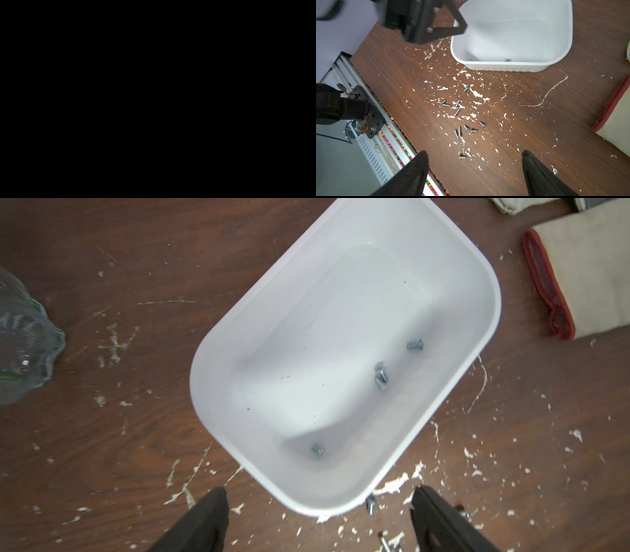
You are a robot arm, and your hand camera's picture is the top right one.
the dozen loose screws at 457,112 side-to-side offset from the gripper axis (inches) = left 1.8
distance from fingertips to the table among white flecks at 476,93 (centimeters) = 20.7
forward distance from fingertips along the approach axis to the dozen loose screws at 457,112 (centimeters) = 18.4
